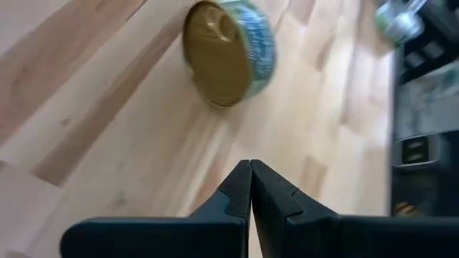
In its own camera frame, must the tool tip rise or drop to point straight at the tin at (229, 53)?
up
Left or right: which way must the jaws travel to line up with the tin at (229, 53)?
left
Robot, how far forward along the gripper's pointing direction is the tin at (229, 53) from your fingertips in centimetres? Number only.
8.3
